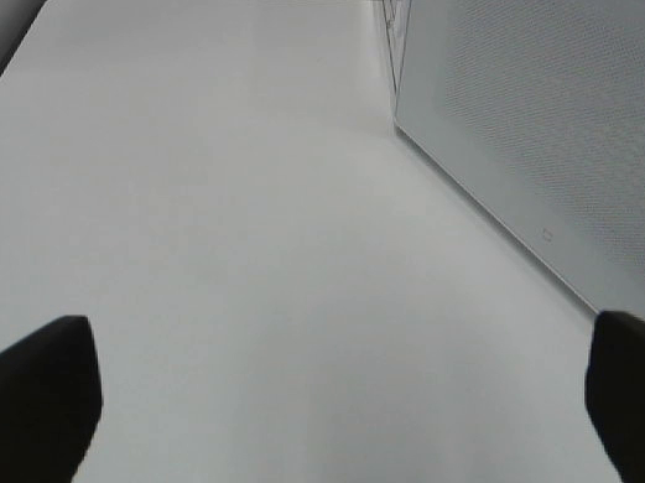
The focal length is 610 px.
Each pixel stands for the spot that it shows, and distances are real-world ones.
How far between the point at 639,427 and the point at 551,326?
0.314 meters

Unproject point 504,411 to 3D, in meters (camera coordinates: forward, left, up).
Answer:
(0.366, -0.107, -0.100)

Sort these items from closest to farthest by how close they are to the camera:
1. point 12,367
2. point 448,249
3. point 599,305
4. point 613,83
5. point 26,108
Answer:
point 12,367, point 613,83, point 599,305, point 448,249, point 26,108

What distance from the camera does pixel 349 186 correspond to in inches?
19.00

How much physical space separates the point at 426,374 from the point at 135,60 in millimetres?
411

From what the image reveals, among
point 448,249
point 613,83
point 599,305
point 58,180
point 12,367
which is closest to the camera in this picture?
point 12,367

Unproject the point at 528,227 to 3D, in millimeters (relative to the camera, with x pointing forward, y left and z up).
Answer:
(423, -144, 10)

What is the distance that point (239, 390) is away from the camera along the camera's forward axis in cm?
37.4

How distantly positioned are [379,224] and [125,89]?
0.905 feet

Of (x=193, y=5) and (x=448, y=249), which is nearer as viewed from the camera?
(x=448, y=249)

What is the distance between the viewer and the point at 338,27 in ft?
2.051

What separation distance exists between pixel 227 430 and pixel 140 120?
0.960ft

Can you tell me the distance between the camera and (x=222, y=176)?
0.490 m

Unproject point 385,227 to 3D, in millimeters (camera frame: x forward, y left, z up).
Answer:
(456, -47, 11)

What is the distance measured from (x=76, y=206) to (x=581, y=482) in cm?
38.6

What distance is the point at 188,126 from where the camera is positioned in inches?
20.78

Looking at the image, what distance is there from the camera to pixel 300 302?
1.358 ft

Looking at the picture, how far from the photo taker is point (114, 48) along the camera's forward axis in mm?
601

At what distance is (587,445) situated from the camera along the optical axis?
35.4cm

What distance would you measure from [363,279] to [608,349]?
0.314 metres

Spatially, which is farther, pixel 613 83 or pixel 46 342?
pixel 613 83

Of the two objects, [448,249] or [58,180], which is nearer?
[448,249]

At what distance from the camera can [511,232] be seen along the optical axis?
44.3 centimetres
